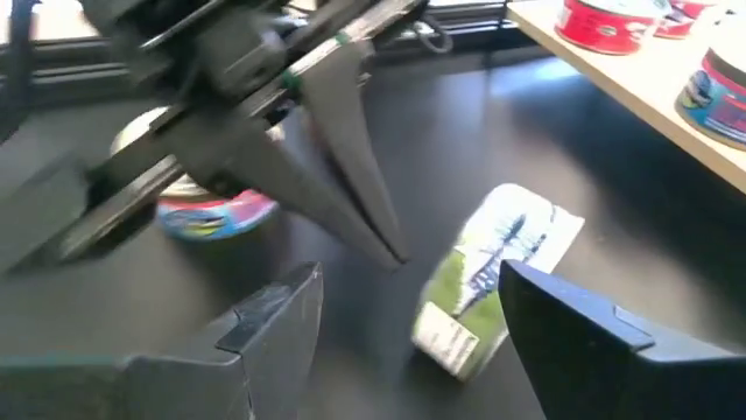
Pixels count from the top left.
[INFO] gripper advance to level with the red-sided tuna tin @ [711, 103]: 156 mm.
[INFO] Wrist-cam up/down from the gripper's centerline toward the red-sided tuna tin @ [711, 103]: Up.
[INFO] the red-sided tuna tin @ [711, 103] left/right from fingers: 205 mm to the right.
